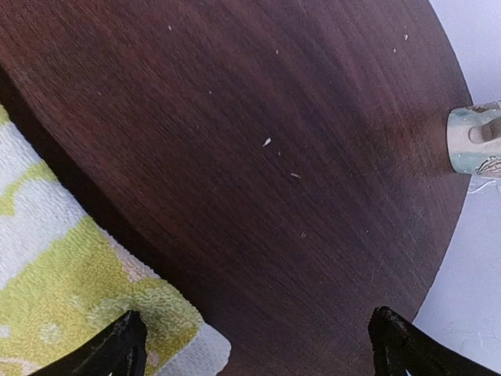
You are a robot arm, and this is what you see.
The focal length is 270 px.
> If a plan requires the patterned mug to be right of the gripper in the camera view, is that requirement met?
Yes
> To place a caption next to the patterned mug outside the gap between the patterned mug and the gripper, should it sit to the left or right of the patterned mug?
Right
